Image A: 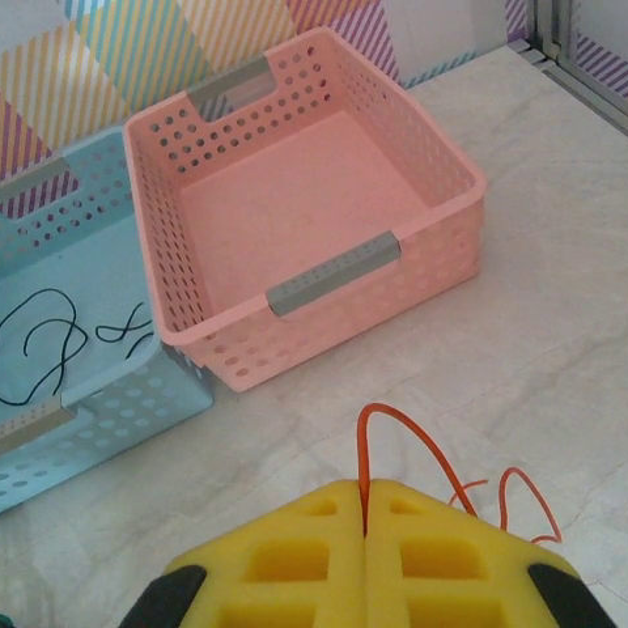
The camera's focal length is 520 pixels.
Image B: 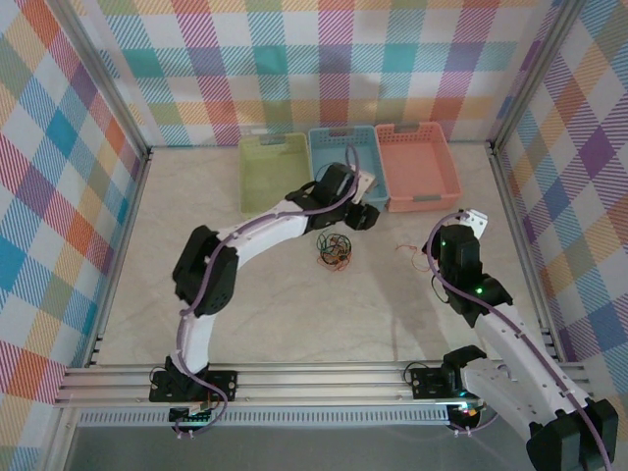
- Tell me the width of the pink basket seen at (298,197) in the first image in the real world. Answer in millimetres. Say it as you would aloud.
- two hundred eleven millimetres
